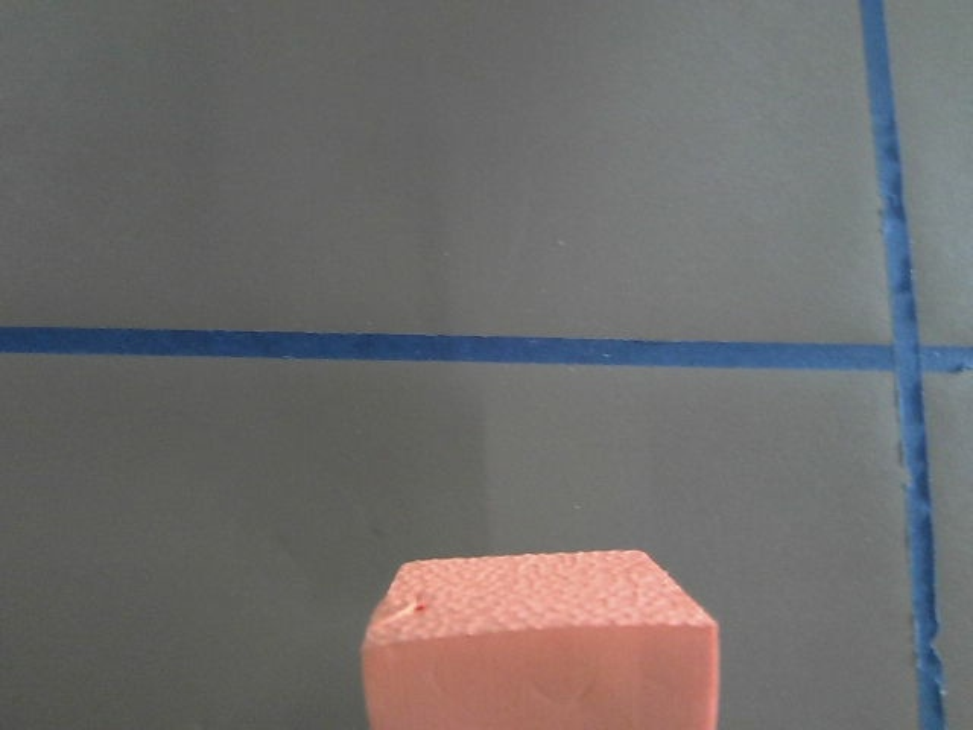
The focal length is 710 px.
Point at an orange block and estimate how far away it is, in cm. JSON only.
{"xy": [563, 639], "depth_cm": 12.0}
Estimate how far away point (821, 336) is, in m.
0.268
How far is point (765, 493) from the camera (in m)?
0.260
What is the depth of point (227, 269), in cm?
26.8
